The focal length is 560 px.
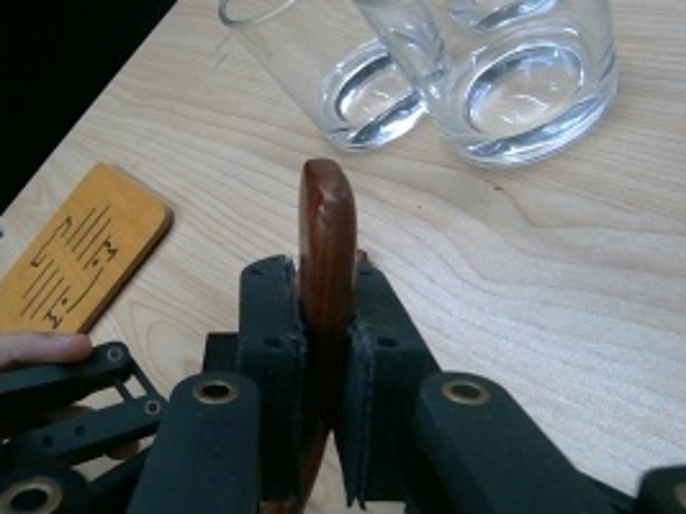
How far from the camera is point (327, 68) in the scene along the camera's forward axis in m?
0.232

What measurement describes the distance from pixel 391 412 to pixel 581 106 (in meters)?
0.170

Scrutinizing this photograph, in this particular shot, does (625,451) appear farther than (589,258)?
No

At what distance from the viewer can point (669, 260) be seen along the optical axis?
0.175 metres

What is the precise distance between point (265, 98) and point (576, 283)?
221 millimetres

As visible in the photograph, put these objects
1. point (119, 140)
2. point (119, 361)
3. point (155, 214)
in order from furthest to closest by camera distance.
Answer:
point (119, 140) > point (155, 214) > point (119, 361)

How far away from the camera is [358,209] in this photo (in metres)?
0.250

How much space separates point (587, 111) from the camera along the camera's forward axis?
0.212 metres

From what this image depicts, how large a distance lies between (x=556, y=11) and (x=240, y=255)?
165mm

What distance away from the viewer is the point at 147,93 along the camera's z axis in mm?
444

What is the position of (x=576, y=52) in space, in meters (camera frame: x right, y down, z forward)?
(0.076, -0.067, 0.198)

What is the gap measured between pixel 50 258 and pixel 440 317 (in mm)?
289

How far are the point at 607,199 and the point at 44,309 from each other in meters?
0.311

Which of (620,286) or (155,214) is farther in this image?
(155,214)

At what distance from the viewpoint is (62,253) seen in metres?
0.358

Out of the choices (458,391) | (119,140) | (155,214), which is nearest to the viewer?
(458,391)

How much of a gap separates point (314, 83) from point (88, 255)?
192 mm

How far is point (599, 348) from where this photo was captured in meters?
0.171

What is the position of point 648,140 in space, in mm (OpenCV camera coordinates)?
(99, -38, 200)

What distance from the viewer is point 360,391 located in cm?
7.9

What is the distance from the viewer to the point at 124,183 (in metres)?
0.363

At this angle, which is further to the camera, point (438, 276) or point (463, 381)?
point (438, 276)

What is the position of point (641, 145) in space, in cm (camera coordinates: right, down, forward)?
(9.7, -3.7, 20.0)
